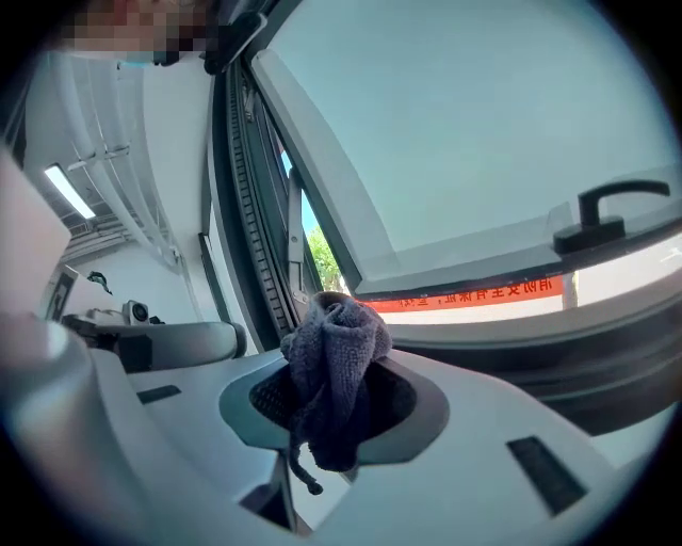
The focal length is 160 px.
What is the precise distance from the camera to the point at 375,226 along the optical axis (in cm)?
28.7

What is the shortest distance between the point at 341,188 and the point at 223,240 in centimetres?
23.5

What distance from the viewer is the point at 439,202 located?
205 mm

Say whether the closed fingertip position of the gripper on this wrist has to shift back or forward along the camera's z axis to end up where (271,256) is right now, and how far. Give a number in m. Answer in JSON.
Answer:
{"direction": "forward", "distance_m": 0.124}

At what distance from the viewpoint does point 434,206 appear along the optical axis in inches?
8.36

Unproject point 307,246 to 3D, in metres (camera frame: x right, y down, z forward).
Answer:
(-0.066, -0.046, 0.329)

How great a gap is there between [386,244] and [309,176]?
0.203 m

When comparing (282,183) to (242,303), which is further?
(282,183)

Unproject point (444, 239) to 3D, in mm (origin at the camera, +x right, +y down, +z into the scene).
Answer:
(162, -45, 219)

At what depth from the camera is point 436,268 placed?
24.4cm

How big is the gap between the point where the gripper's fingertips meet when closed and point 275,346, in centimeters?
17.1

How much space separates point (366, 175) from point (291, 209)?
0.148 metres

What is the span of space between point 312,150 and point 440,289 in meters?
0.360

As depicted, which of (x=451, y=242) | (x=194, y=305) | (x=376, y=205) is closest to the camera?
(x=451, y=242)

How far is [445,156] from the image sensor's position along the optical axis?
0.569 ft

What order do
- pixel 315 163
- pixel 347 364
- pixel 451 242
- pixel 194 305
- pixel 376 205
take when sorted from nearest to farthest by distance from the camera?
pixel 347 364
pixel 451 242
pixel 376 205
pixel 315 163
pixel 194 305

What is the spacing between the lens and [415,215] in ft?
0.776

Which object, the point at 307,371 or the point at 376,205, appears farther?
the point at 376,205

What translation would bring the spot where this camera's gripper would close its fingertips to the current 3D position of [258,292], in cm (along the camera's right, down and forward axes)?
(-11.8, -1.6, 12.6)

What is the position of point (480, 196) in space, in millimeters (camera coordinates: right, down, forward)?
(191, -98, 167)

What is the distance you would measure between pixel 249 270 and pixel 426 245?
11.13 inches

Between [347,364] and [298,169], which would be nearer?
[347,364]

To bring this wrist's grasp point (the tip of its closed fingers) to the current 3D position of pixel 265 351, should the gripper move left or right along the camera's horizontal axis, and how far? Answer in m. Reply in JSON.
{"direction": "left", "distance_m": 0.109}

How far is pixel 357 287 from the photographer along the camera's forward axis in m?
0.327

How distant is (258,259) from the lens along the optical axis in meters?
0.222

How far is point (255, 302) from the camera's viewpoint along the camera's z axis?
0.229 m

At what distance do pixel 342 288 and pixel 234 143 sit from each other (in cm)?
34.9
